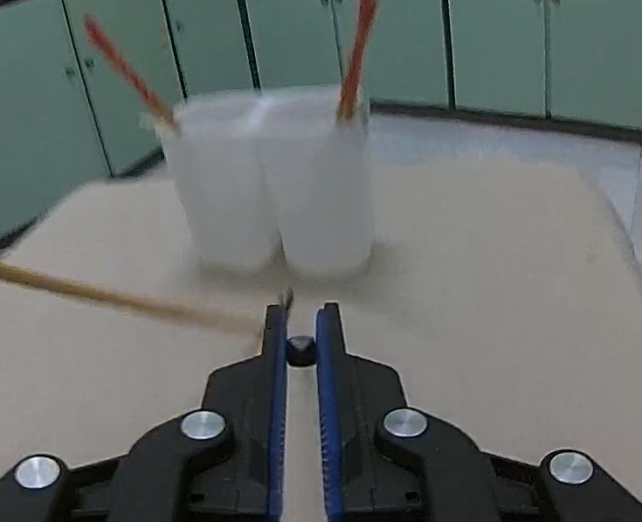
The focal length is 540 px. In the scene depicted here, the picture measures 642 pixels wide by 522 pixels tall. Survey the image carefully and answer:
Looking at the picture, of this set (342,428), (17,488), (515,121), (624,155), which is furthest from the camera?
(515,121)

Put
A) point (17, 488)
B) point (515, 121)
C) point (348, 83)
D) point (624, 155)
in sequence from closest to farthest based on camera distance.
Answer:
1. point (17, 488)
2. point (348, 83)
3. point (624, 155)
4. point (515, 121)

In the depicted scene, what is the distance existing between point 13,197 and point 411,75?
148.6 centimetres

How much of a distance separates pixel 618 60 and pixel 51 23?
183.5cm

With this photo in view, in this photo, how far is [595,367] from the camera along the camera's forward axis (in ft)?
0.94

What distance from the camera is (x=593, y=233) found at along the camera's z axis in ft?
1.29

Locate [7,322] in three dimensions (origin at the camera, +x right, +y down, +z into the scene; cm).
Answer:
(-26.3, 6.0, 39.9)

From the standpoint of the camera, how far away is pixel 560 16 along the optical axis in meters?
1.48

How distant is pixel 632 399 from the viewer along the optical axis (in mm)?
261

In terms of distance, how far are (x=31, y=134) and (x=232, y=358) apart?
1507 millimetres

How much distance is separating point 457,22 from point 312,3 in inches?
24.24

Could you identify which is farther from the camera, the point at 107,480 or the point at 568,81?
the point at 568,81

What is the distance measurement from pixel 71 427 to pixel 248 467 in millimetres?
277

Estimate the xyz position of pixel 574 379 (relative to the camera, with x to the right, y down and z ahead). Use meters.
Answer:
(0.147, 0.073, 0.284)

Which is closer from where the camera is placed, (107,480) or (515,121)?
(107,480)

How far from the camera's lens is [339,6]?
191.4cm

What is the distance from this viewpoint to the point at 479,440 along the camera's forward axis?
0.27 meters

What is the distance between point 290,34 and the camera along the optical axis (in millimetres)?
2115

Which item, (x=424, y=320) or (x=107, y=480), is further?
(x=424, y=320)

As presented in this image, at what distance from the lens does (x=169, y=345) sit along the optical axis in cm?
36.1

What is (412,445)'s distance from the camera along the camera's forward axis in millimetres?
79

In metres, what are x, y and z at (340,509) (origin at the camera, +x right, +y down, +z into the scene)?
(0.003, 0.036, 0.071)

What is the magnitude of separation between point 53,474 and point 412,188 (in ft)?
1.51
